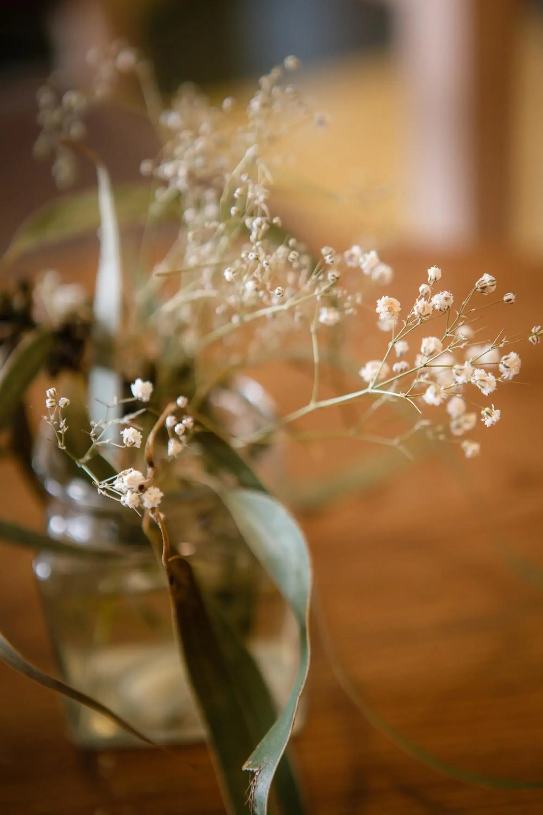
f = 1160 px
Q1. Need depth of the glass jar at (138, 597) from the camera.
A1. 0.313m

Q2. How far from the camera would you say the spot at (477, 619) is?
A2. 0.339m

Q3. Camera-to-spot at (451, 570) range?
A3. 0.356m

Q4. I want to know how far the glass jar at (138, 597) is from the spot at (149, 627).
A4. 0.012m

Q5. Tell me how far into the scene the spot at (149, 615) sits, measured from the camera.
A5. 0.318m

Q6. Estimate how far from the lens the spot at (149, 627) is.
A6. 0.321m

